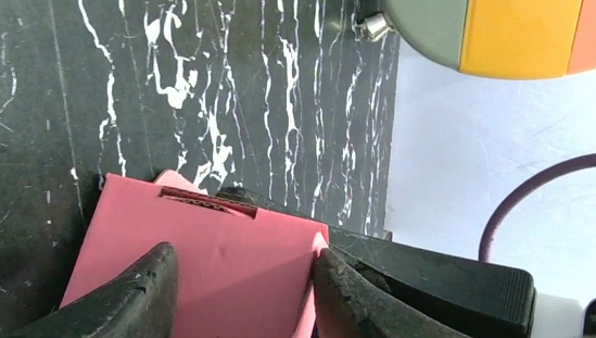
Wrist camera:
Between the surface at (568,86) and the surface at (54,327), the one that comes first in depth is the surface at (54,327).
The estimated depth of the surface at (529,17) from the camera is 0.396 m.
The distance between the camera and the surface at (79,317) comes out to 0.079 m.
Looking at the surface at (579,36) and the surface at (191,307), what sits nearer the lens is the surface at (191,307).
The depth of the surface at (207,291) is 0.142 m.
